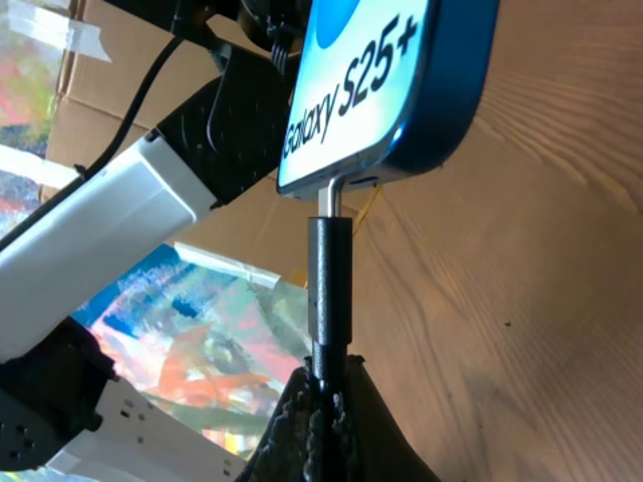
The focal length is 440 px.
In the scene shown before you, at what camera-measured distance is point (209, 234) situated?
879mm

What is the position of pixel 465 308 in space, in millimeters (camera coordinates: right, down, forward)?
(162, 76, 491)

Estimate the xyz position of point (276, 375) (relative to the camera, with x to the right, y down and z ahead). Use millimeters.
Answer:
(-110, 330, 1065)

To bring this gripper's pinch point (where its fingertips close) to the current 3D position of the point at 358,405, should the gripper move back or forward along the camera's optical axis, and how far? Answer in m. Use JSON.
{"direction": "back", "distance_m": 0.022}

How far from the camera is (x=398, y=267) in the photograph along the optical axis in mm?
674

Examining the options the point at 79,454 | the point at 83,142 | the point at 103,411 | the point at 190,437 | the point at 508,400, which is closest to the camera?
the point at 79,454

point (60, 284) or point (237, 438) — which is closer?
point (60, 284)

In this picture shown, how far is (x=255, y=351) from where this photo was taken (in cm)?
102.9

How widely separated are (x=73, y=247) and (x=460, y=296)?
0.406 meters

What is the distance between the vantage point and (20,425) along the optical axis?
0.892ft

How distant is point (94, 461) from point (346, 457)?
31.7cm

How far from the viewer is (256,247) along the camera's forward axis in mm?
903

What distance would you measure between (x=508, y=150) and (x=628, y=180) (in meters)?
0.173

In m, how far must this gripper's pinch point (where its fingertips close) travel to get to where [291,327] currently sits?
0.932

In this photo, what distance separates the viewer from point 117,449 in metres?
0.315

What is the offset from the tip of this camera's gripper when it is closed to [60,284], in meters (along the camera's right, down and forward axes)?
(-0.153, -0.009, 0.160)

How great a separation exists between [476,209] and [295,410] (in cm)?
50.9

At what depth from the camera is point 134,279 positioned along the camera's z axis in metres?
0.917

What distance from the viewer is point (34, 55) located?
73.1 cm

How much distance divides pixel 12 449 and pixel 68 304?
0.339 feet

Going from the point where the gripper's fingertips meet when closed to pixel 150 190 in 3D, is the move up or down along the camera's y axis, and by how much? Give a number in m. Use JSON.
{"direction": "up", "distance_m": 0.062}

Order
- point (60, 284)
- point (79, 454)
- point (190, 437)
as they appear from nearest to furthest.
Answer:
point (60, 284) < point (79, 454) < point (190, 437)

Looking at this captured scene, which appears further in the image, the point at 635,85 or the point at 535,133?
the point at 535,133

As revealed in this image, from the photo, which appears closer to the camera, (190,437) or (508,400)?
(190,437)

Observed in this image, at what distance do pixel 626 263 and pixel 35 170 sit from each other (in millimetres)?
917

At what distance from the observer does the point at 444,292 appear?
1.768 feet

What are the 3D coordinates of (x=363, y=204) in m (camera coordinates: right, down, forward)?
(0.085, -0.074, 0.877)
